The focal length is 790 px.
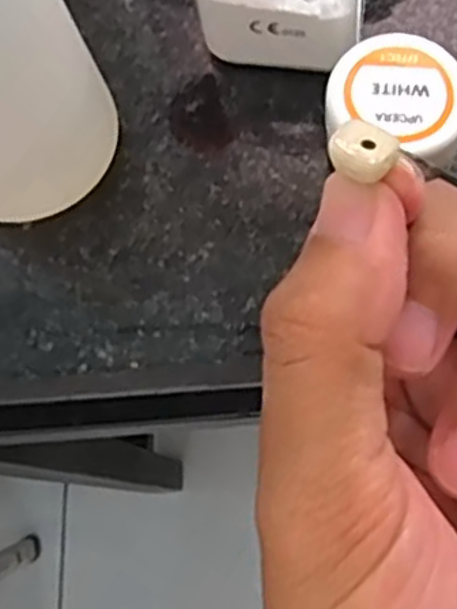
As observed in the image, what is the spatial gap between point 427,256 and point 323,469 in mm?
42

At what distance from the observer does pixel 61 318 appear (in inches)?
7.85

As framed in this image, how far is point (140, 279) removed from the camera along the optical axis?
199mm

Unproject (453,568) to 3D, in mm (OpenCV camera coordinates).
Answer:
(35, 41, 125)

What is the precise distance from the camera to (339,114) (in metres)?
0.174

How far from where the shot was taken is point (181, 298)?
0.197 m

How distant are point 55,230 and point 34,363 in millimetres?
33

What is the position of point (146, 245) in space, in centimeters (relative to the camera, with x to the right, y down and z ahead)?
(-2.0, -1.5, 20.1)

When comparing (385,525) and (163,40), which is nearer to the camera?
(385,525)

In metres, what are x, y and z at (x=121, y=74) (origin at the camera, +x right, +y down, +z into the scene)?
(-0.029, -0.063, 0.215)

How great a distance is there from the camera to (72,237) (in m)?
0.204

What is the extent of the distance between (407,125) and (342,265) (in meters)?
0.062

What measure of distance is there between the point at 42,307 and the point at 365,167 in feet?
0.345

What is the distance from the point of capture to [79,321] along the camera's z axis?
198 mm

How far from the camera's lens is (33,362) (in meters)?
0.197

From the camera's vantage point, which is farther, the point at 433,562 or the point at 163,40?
the point at 163,40

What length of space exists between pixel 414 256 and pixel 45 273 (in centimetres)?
10.1

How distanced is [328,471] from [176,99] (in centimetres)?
12.3

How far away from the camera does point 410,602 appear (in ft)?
0.393

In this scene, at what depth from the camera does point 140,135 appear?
0.685 ft

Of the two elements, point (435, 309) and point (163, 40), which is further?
point (163, 40)
